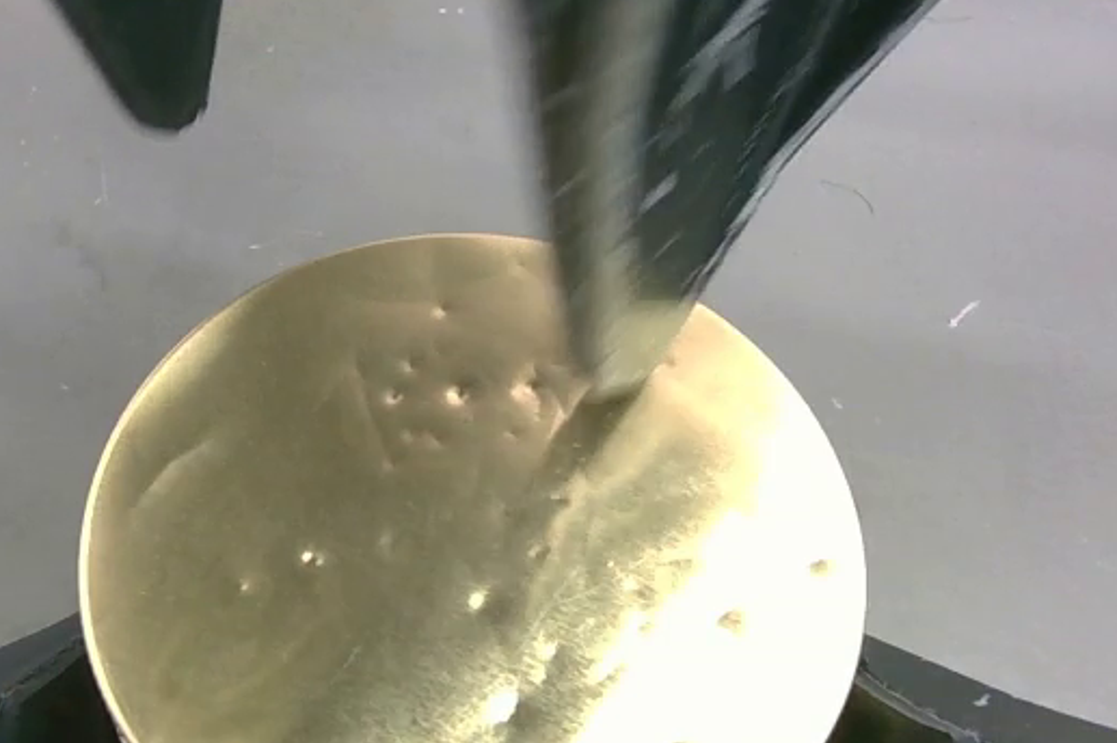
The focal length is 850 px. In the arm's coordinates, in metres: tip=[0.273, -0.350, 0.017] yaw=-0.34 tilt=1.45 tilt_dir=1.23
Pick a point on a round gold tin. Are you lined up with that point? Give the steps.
Round gold tin: pixel (476, 655)
Going straight down, the gripper lands at: (446, 582)
Gap right in the picture ~ 0.005 m
Gap up in the picture ~ -0.038 m
Picture right, in the arm's axes = (cos(yaw), sin(yaw)) = (cos(-0.34), sin(-0.34)) = (0.943, -0.333)
Picture up, in the arm's axes = (-sin(yaw), cos(yaw)) = (0.333, 0.943)
Move = gap right * picture right + gap up * picture up = 0.005 * (0.943, -0.333) + (-0.038) * (0.333, 0.943) = (-0.008, -0.037) m
Goal = tip + move = (0.273, -0.350) + (-0.008, -0.037) = (0.265, -0.387) m
Length of the move = sqrt((-0.008)**2 + (-0.037)**2) = 0.038 m
Lined up (within 0.02 m)? 0.038 >= 0.02, so no
